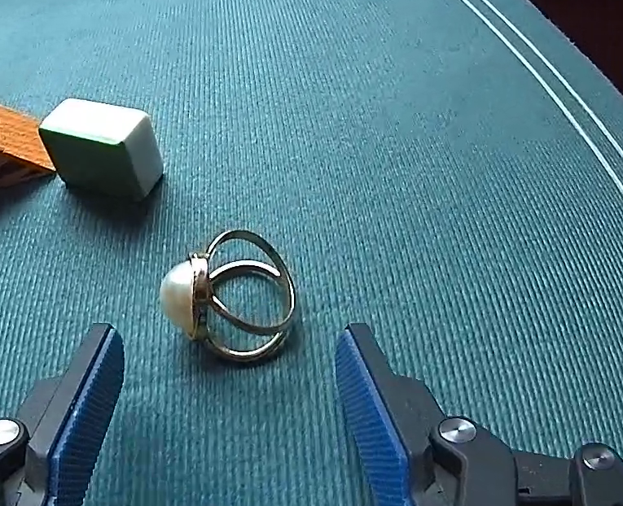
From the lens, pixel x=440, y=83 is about 21.5 cm away.
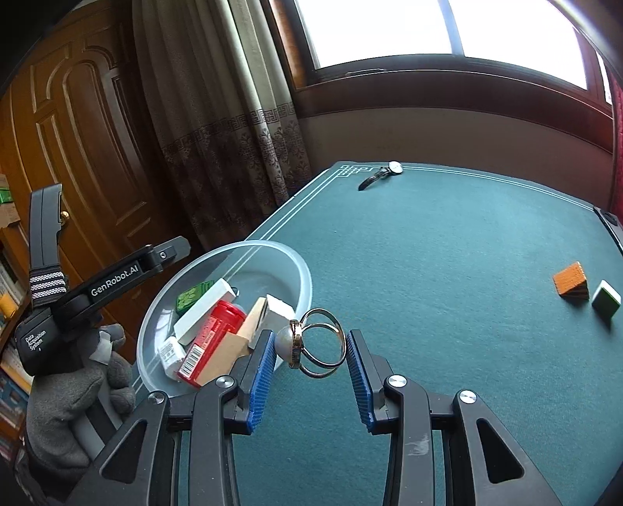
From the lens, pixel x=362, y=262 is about 28.1 cm away.
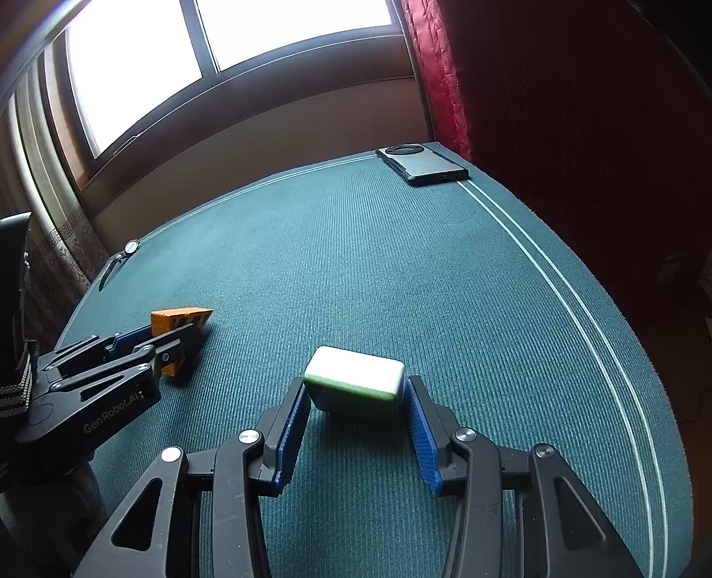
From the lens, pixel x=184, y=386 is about 15.7 cm away.
